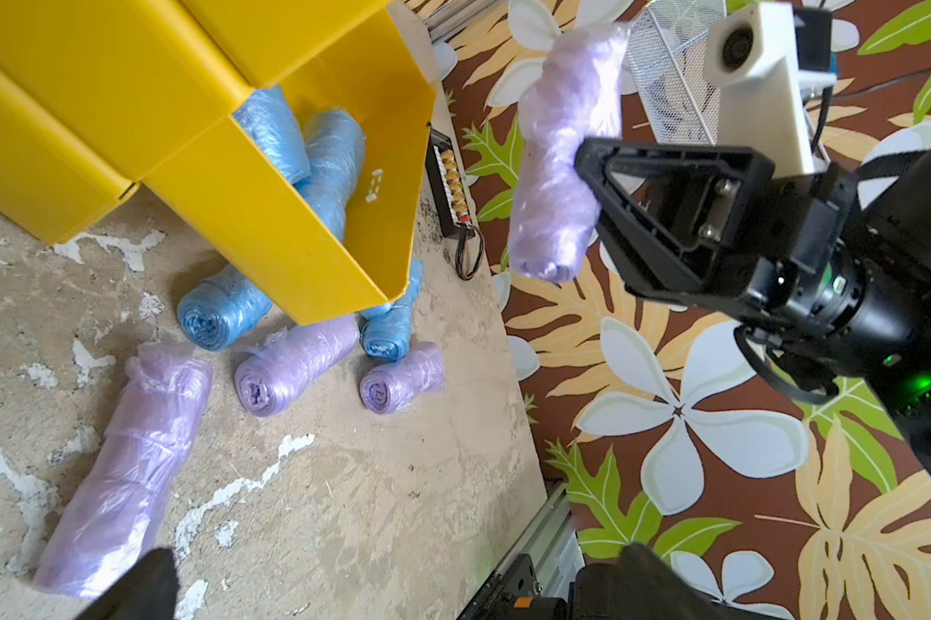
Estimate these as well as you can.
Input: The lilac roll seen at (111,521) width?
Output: About 3.3 cm.
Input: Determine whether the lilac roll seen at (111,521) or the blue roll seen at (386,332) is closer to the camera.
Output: The lilac roll.
